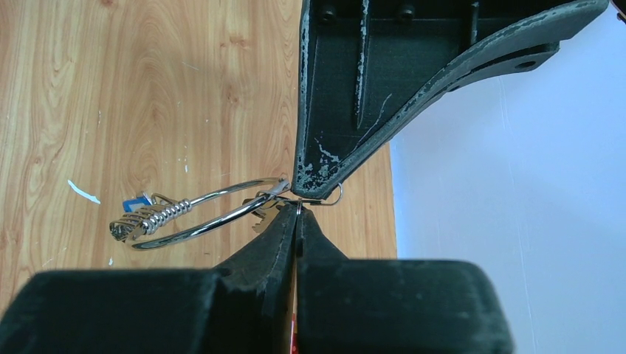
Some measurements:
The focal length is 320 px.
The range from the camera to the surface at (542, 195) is 22 in.
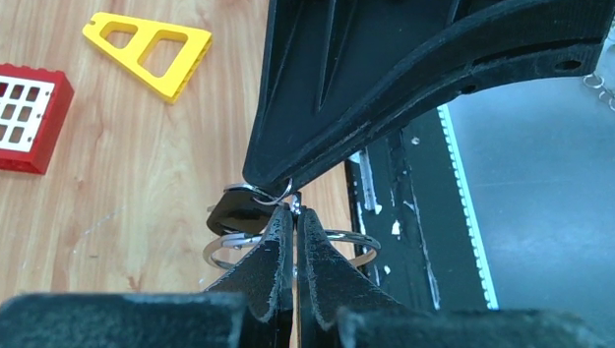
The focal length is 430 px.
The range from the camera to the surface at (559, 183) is 19 in.
